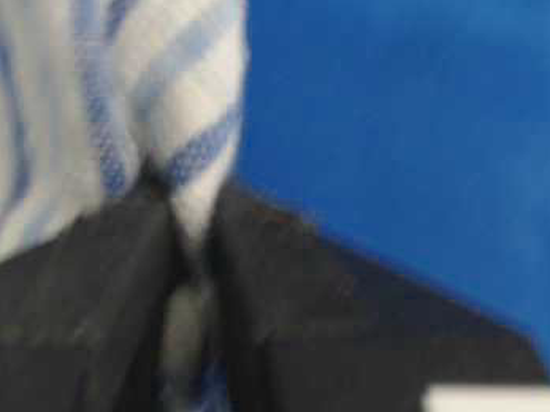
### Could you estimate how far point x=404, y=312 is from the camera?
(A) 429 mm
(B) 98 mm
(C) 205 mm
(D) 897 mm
(B)

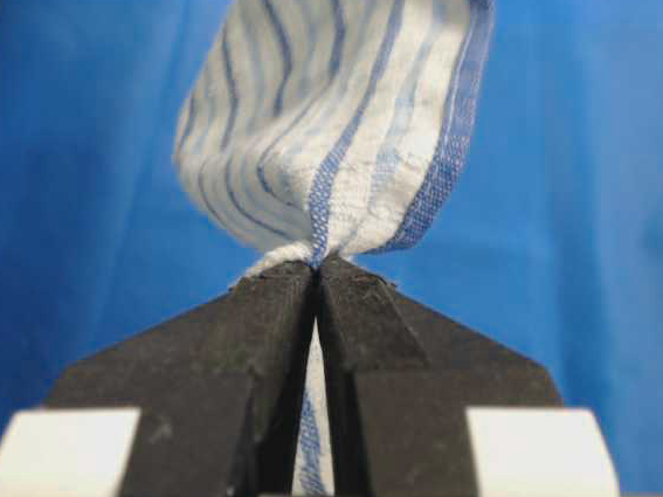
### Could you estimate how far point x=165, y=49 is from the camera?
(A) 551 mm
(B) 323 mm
(A)

